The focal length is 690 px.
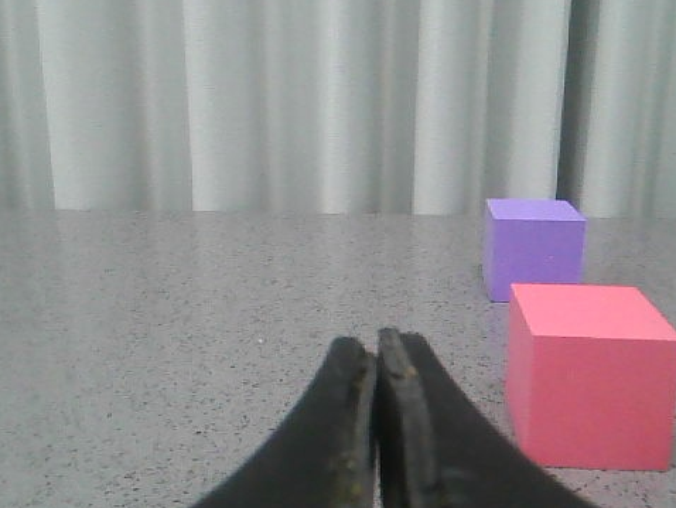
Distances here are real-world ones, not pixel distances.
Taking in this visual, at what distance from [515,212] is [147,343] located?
0.827 feet

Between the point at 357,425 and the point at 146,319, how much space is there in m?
0.384

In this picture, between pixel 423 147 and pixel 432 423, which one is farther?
pixel 423 147

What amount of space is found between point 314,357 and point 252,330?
0.056m

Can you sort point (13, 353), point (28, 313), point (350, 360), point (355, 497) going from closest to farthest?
point (355, 497) → point (350, 360) → point (13, 353) → point (28, 313)

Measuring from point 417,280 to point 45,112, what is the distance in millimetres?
436

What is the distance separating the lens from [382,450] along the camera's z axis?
0.112m

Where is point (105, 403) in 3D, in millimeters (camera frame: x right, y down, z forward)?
(-114, 73, 352)

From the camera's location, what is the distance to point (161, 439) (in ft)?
1.052

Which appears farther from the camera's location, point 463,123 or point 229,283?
point 463,123

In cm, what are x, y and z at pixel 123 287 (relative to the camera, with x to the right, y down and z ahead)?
(-15.3, 2.4, 50.9)

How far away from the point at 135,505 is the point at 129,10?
1.821ft

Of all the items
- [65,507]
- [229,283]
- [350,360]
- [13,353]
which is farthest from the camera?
[229,283]

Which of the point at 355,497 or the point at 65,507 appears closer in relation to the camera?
the point at 355,497

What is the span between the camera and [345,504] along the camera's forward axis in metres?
0.070

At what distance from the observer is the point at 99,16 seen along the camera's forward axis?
2.259 feet

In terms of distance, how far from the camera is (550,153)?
68.4 centimetres

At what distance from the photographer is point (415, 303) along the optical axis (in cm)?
47.1

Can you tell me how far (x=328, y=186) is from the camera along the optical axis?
710 mm

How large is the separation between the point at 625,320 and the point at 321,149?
1.504ft

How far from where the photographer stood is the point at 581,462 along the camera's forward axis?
0.291 metres

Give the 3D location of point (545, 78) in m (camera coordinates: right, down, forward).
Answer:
(0.203, -0.172, 0.665)

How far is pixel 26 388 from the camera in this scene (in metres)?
0.368
